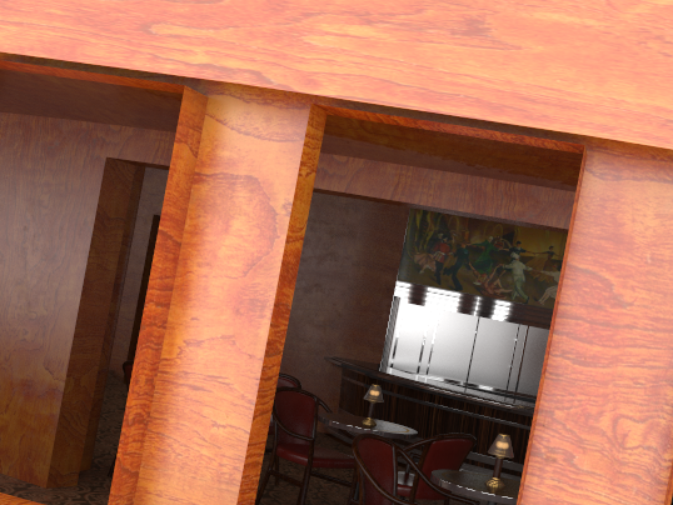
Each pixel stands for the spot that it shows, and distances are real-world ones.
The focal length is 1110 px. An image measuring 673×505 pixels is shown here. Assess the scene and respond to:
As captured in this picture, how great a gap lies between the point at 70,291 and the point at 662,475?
4.55m

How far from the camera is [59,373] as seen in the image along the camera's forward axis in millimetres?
6891

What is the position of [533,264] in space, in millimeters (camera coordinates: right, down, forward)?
(2701, 159, 15087)

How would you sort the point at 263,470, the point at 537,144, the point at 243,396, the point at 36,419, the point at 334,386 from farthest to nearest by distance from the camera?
1. the point at 334,386
2. the point at 263,470
3. the point at 36,419
4. the point at 243,396
5. the point at 537,144

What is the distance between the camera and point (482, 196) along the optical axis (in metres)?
5.90

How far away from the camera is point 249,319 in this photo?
359 cm

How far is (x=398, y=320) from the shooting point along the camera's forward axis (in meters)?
15.4

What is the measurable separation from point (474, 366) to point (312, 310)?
240 centimetres

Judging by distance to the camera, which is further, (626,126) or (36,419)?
(36,419)

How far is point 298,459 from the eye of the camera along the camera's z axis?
276 inches

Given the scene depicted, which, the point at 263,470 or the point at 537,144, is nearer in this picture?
the point at 537,144

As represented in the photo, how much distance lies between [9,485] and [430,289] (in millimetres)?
9067

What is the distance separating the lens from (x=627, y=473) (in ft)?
10.6

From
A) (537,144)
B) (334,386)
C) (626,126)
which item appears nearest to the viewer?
(626,126)

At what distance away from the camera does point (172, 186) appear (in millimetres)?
3584

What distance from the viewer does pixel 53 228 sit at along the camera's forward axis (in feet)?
23.2

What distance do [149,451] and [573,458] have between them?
4.54ft

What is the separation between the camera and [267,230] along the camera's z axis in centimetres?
360

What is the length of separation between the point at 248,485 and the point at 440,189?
2874 millimetres

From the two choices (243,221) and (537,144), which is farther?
(243,221)

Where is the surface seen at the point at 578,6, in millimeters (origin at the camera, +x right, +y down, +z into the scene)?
(688, -697, 3159)

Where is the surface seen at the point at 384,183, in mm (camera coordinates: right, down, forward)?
(265, -377, 6092)

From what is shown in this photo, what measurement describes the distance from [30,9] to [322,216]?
11.4m
